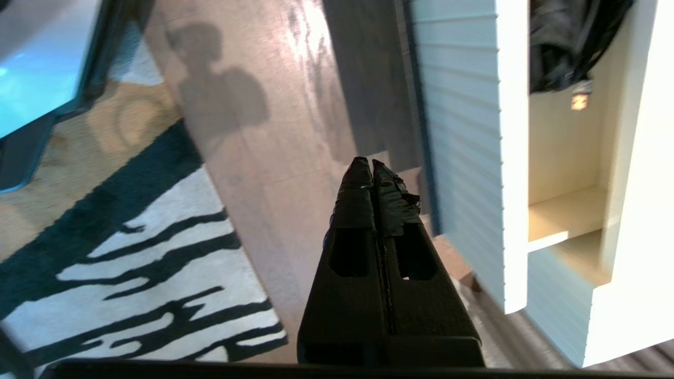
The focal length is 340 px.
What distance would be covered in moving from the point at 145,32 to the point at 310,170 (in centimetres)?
36.6

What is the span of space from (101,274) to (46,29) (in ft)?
1.750

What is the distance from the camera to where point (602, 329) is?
379mm

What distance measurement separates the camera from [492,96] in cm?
24.7

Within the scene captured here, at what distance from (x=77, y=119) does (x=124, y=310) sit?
1.357ft

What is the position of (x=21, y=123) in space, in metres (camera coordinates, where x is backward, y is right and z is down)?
(-0.363, -0.344, -0.074)

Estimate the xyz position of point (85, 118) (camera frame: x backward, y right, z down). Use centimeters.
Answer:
(-57.1, -43.2, -12.4)

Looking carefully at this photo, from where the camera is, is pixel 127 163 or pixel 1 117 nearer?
pixel 1 117

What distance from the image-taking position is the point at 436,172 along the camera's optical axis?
0.410 metres

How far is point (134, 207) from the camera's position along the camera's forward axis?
0.645 m

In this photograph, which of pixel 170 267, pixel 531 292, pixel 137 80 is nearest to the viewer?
pixel 531 292

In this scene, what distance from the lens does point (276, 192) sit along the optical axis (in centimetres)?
69.3

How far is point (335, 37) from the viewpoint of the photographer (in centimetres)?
59.6

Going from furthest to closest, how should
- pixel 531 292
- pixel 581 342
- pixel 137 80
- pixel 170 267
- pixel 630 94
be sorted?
pixel 170 267
pixel 137 80
pixel 531 292
pixel 581 342
pixel 630 94

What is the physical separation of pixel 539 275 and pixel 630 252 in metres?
0.115

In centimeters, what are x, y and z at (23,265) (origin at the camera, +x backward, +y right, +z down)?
(-65.1, -61.3, 14.3)

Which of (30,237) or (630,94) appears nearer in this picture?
(630,94)

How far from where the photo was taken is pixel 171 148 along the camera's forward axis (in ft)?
2.025

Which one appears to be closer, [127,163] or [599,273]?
[599,273]

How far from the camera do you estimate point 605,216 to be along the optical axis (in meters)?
0.399

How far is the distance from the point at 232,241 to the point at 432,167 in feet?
1.545

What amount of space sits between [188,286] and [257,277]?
0.149 meters

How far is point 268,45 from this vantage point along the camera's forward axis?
582mm
